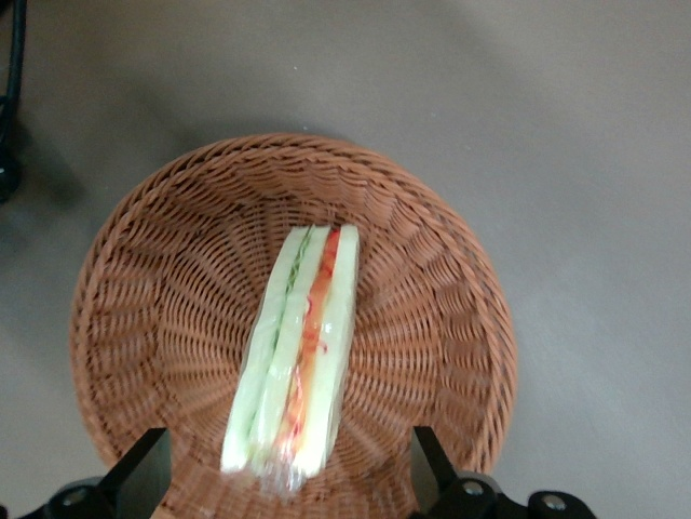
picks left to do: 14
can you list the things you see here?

there's a wrapped sandwich, a round woven basket, two black gripper fingers, a bit of black cable and a grey surface.

What depth would a depth sensor at the camera report for the point at (51, 72)?

The point at (51, 72) sits about 316 millimeters away.

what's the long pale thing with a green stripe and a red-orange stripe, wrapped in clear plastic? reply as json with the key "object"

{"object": "sandwich"}

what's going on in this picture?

a gripper's view looking down at a plastic-wrapped sandwich lying in a round brown wicker basket on a plain grey surface.

I need to know which of the sandwich located at (297, 346) and the basket located at (432, 324) is farther from the camera.

The basket.

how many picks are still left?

there are 14 picks left.

